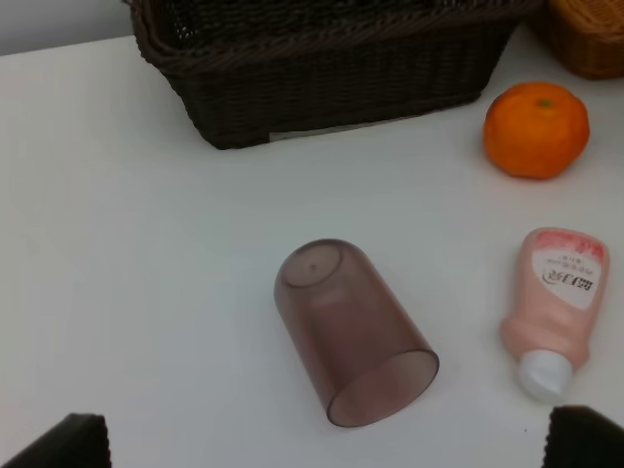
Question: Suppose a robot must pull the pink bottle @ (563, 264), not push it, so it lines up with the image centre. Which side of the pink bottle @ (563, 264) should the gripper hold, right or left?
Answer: Left.

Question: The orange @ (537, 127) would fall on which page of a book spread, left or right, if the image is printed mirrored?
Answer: Left.

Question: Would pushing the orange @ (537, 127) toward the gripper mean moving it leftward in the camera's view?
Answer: Yes.

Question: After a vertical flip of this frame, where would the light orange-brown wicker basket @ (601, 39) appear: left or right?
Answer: Right.

